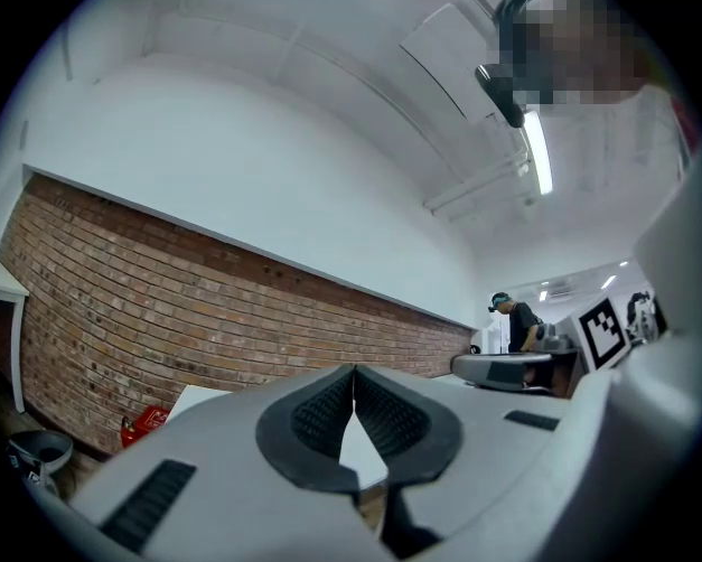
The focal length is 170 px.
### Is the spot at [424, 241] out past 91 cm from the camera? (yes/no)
Yes

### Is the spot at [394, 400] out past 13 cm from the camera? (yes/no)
No

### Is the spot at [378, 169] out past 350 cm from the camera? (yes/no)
No

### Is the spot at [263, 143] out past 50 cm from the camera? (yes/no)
Yes

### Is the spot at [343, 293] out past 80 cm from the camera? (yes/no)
Yes

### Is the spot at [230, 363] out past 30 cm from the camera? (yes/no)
Yes

